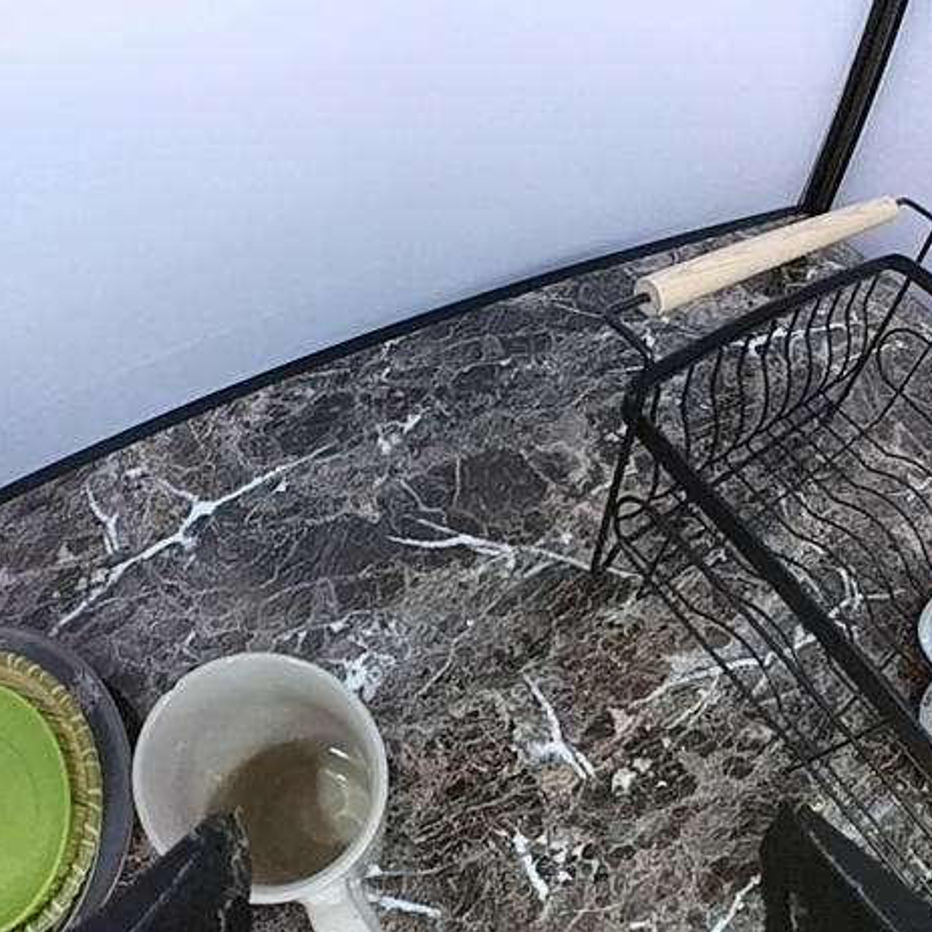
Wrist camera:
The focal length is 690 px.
Taking the gripper as zero, is the cream mug seen at x=238, y=705's sideways error toward the camera's left or right?
Answer: left
If this photo were flipped left-to-right, on which side would the cream mug seen at x=238, y=705 appear, left or right?
Answer: right
